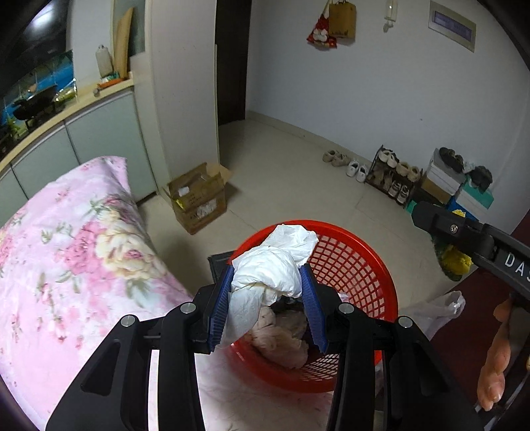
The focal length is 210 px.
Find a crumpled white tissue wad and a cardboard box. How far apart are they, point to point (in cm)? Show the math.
Crumpled white tissue wad: at (272, 265), depth ≈ 10.8 cm
Cardboard box: at (199, 202), depth ≈ 96.0 cm
Gap across the image ≈ 34.2 cm
Depth gap = 96.0 - 10.8 = 85.2 cm
Straight-line distance = √(gap across the image² + depth gap²) = √(34.2² + 85.2²) = 91.8 cm
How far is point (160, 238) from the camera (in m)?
1.014
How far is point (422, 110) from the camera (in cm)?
101.4
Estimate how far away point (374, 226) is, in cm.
118.8
